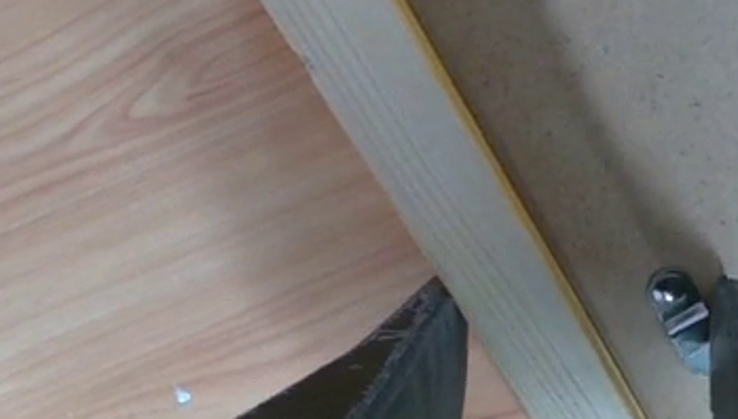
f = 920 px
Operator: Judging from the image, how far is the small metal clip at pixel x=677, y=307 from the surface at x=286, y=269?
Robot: 0.065m
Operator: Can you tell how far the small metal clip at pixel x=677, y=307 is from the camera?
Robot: 0.148m
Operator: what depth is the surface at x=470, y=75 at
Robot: 0.134m
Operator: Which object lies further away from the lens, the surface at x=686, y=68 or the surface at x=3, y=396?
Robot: The surface at x=3, y=396
